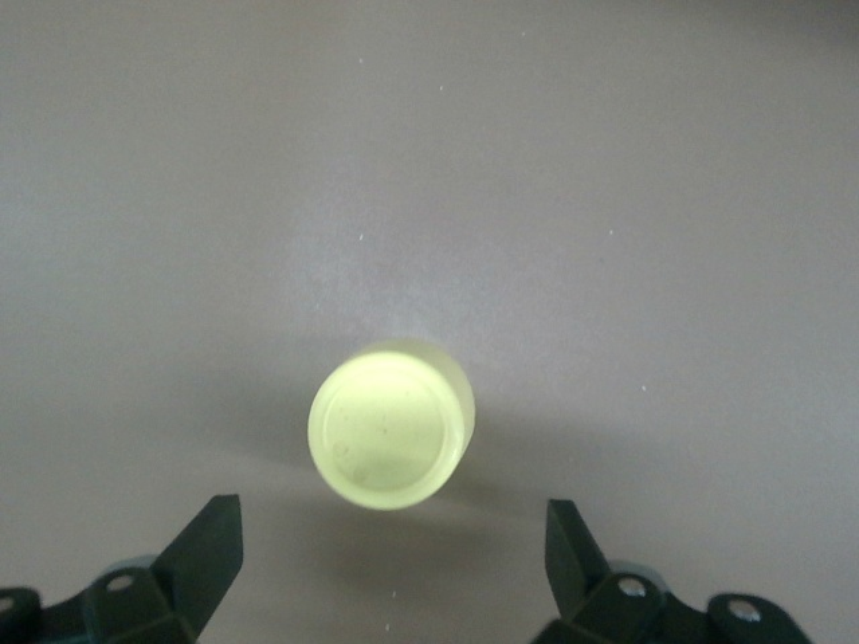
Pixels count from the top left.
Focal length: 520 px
**Going by the picture from the wrist, should the gripper shift up or shift down to point at the smooth tapered yellow cup?**
up

**Ignoring left-right and up-down, how far ahead of the fingers along the gripper's pointing direction is the smooth tapered yellow cup? [inches] Number only.**
0.8

